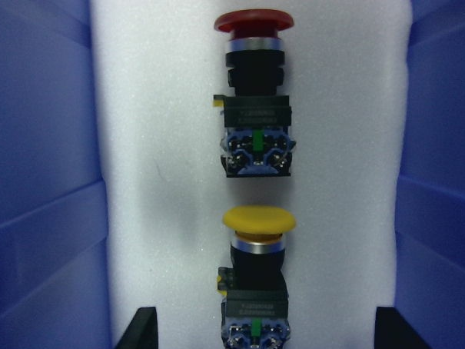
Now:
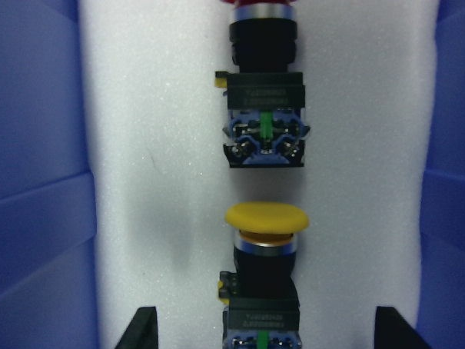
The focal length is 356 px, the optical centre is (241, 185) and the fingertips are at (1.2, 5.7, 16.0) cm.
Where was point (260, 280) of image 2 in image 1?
[253, 274]
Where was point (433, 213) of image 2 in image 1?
[405, 214]
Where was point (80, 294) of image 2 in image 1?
[94, 288]
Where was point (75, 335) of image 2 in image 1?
[88, 327]
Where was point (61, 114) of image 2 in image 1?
[77, 131]
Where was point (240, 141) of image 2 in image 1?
[236, 154]
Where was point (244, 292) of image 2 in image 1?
[240, 285]
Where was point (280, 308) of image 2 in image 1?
[271, 299]
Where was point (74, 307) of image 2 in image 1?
[90, 300]
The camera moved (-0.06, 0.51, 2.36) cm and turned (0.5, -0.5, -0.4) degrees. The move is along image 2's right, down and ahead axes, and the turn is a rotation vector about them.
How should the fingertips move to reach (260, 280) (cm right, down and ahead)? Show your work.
Same point in image 1: (253, 274)
Lens distortion: small
Corrected for the turn = (253, 274) rotated by (-0.5, 0.5, 0.4) degrees = (256, 277)
Shift in x = 256 - 260 = -4 px, too small to triangulate
Estimated depth ~ 16.1 cm
Right of the camera = (x - centre x) * depth / focal length = (260 - 241) * 16.1 / 356 = 0.9 cm
Down from the camera = (y - centre y) * depth / focal length = (280 - 185) * 16.1 / 356 = 4.3 cm
Offset = (right, down, depth) - fingertips = (0.9, 4.3, 16.1) - (1.2, 5.7, 16.0) = (-0.3, -1.4, 0.1) cm
Between the fingers? maybe
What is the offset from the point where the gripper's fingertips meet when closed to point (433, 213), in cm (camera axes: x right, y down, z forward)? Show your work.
Same point in image 1: (405, 214)
Lens distortion: small
Corrected for the turn = (405, 214) rotated by (-0.5, 0.5, 0.4) degrees = (409, 218)
Shift in x = 409 - 433 = -24 px
Pixels from centre = 409 - 241 = 168 px
Depth = (focal length * move right - pixels from centre * move ahead) / shift = (356 * (-0.06) - 168 * 2.36) / (-24) = (-21.36 - 396.48) / (-24) = -417.84 / (-24) = 17.4 cm
Right of the camera = (x - centre x) * depth / focal length = (433 - 241) * 17.4 / 356 = 9.4 cm
Down from the camera = (y - centre y) * depth / focal length = (213 - 185) * 17.4 / 356 = 1.4 cm
Offset = (right, down, depth) - fingertips = (9.4, 1.4, 17.4) - (1.2, 5.7, 16.0) = (8.2, -4.3, 1.4) cm
Between the fingers? no
